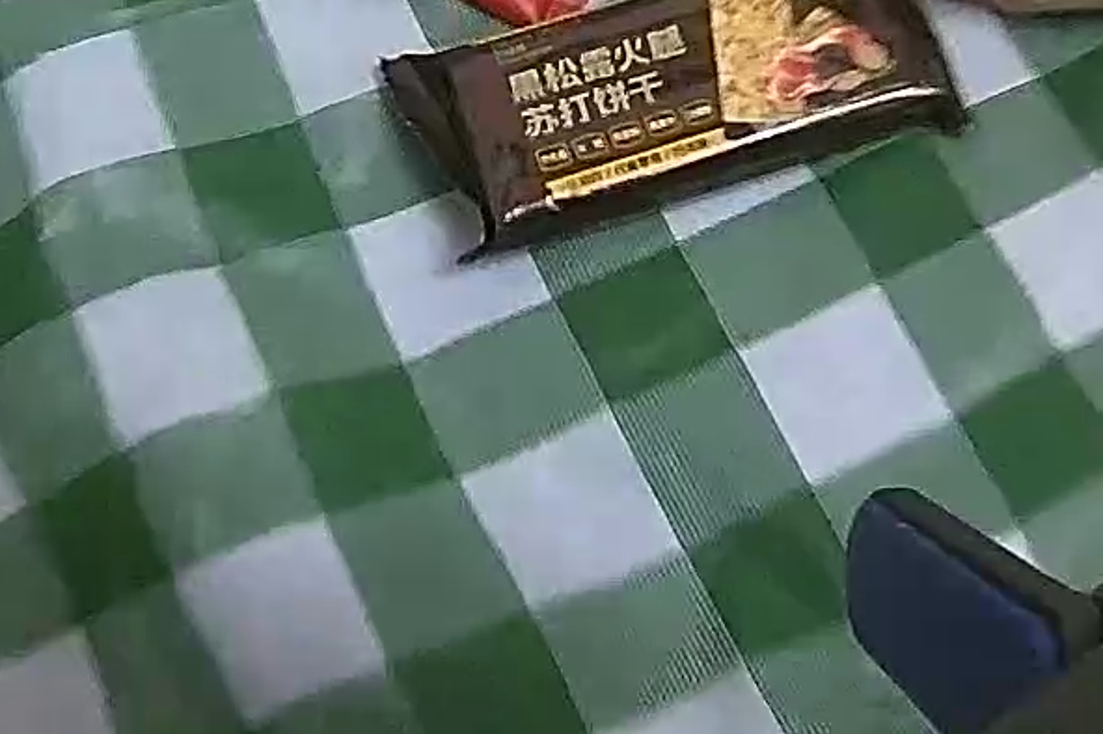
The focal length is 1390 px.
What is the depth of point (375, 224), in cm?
28.7
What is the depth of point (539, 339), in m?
0.273
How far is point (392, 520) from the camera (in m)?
0.254
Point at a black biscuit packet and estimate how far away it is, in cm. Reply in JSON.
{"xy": [800, 51], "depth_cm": 27.9}
